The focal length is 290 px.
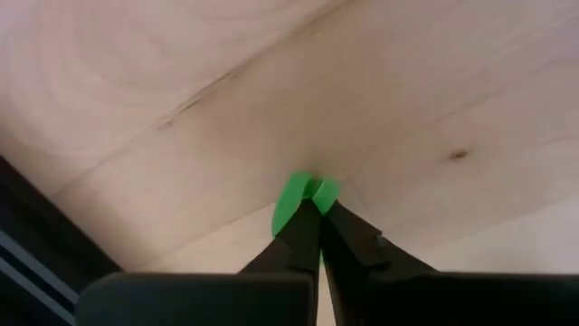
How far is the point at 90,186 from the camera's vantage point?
0.117 metres

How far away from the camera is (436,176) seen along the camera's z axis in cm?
9.9

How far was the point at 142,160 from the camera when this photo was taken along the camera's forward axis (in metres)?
0.109

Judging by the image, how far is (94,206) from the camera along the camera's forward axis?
121 mm

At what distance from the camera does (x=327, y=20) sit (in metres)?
0.082

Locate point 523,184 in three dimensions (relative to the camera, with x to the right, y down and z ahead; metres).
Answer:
(0.077, 0.006, 0.097)

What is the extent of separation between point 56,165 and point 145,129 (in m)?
0.044

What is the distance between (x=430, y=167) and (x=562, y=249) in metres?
0.061

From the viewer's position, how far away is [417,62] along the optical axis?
84 millimetres

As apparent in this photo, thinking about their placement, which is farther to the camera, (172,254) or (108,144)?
(172,254)

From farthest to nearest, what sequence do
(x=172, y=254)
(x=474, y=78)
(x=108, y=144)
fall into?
(x=172, y=254) → (x=108, y=144) → (x=474, y=78)

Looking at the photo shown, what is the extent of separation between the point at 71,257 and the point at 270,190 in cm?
9.3

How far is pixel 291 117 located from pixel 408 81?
37 mm

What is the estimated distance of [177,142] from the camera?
0.104m

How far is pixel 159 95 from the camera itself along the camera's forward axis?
0.097 m

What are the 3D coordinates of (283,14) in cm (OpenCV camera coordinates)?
(-0.2, -4.2, 8.2)

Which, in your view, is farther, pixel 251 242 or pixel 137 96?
pixel 251 242

